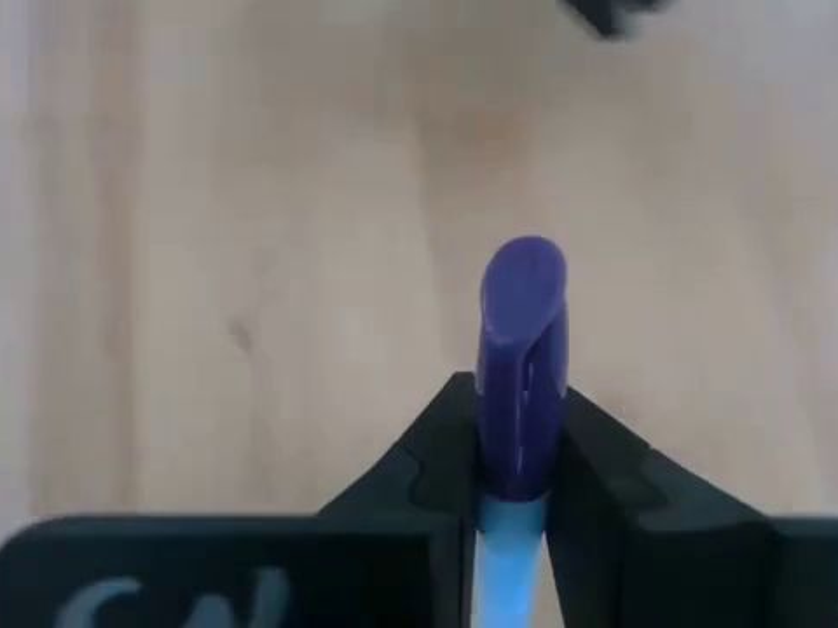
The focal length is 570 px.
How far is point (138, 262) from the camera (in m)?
0.174
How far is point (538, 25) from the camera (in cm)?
24.8
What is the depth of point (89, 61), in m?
0.189
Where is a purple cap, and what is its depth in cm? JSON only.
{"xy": [521, 363], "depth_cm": 7.2}
